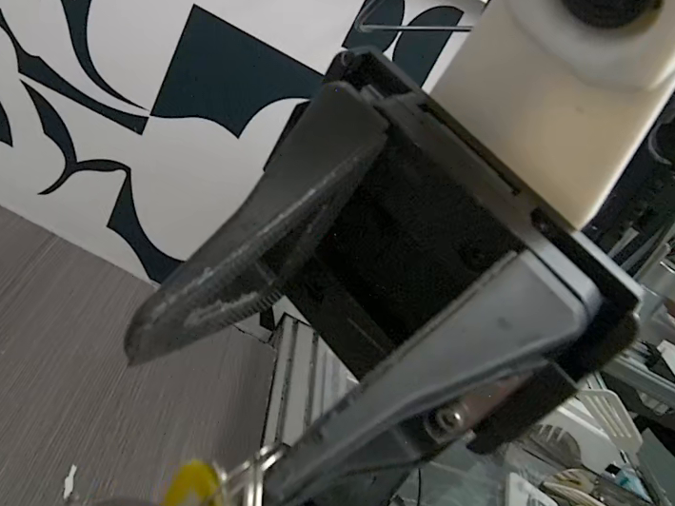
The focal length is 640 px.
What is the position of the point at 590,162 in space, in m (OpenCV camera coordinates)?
(0.057, -0.021, 0.158)

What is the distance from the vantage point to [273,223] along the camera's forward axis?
0.450 ft

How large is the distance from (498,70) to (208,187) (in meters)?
0.636

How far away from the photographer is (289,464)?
12.9 centimetres

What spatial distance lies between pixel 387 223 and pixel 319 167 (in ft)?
0.111

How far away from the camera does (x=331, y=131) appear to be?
0.505 ft

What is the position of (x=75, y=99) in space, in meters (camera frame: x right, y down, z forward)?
(-0.316, -0.173, 0.716)

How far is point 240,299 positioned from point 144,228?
2.196 ft

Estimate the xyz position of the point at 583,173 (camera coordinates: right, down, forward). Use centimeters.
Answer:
(5.6, -1.8, 16.1)

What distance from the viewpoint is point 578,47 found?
0.404 ft

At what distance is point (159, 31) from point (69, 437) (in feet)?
1.350

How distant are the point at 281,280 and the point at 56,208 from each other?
2.286 ft

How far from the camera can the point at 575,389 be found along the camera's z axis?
0.167 m

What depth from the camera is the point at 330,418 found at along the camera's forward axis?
13.2 centimetres

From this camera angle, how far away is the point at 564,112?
0.154m

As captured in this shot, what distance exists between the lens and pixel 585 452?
0.886 metres

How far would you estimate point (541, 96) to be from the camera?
15.6 centimetres
